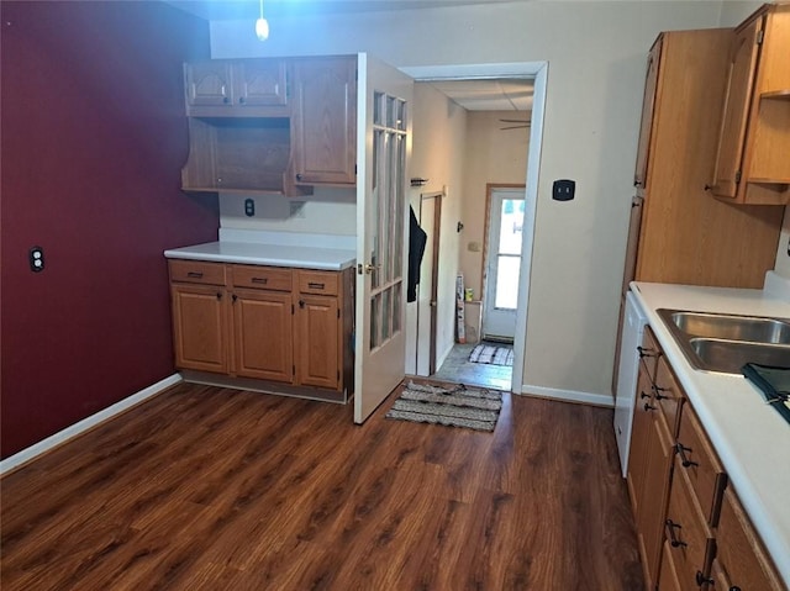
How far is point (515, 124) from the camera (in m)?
6.883
